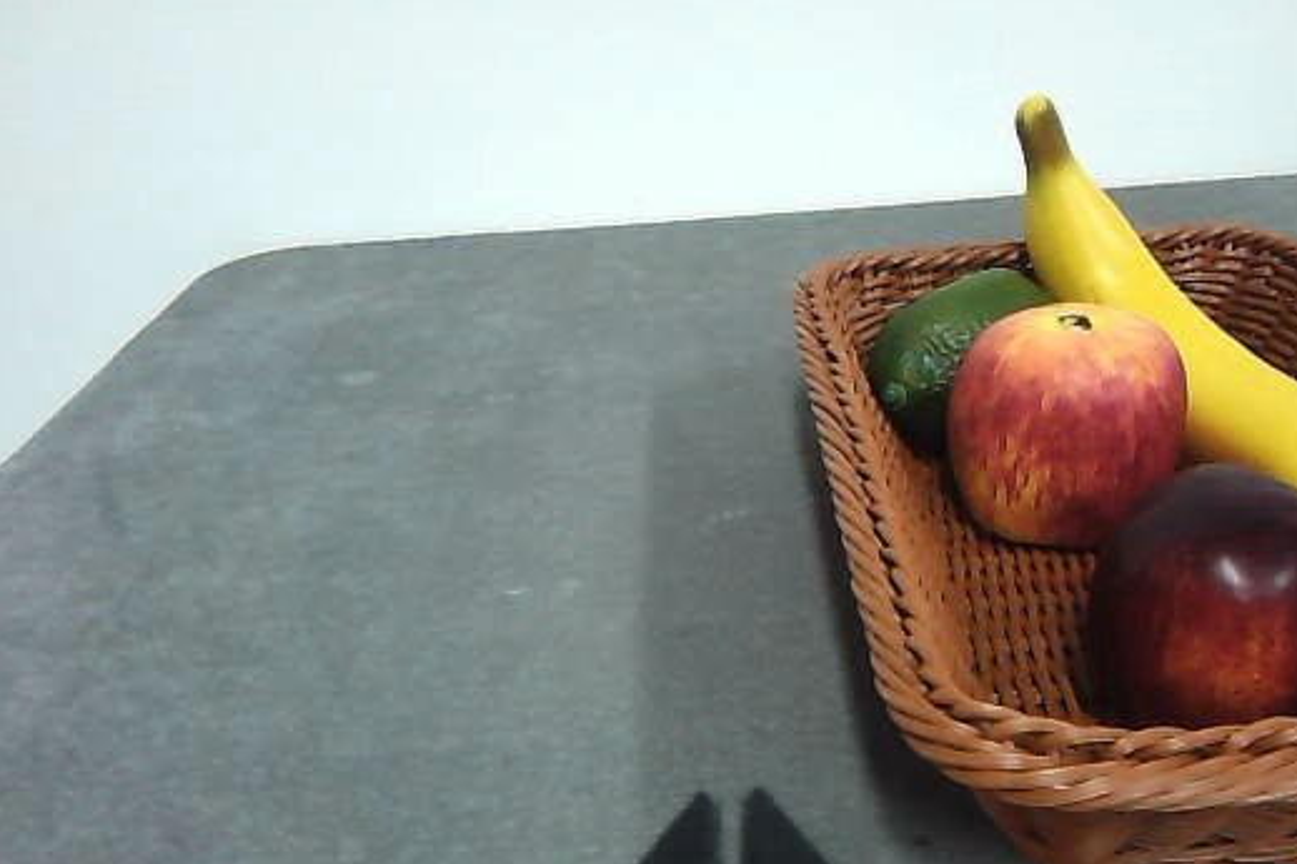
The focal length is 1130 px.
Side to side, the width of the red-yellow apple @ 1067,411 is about 7 cm.
